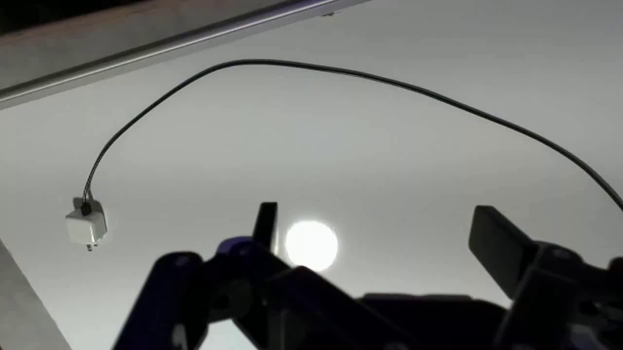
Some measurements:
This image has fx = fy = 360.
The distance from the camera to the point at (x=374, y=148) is 0.44 meters.
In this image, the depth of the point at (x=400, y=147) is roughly 0.44 meters.
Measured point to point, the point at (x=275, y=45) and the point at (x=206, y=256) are 0.33 meters apart.
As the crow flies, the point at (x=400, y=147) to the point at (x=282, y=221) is 0.19 meters.
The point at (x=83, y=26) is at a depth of 0.43 meters.
